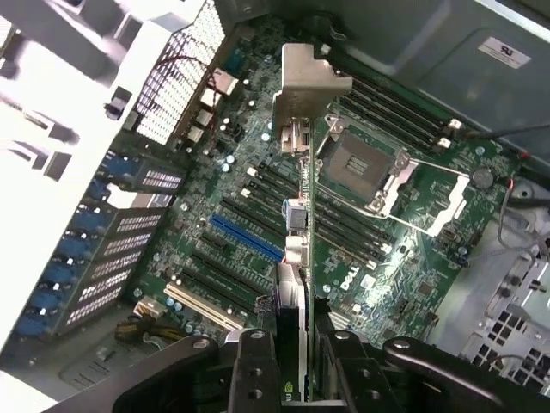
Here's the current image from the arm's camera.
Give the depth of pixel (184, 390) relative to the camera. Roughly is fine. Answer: 9 cm from the camera.
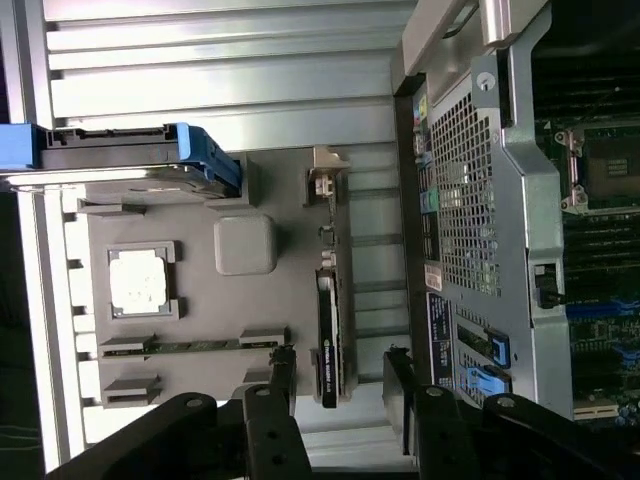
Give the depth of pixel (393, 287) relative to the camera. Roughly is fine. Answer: 34 cm from the camera.
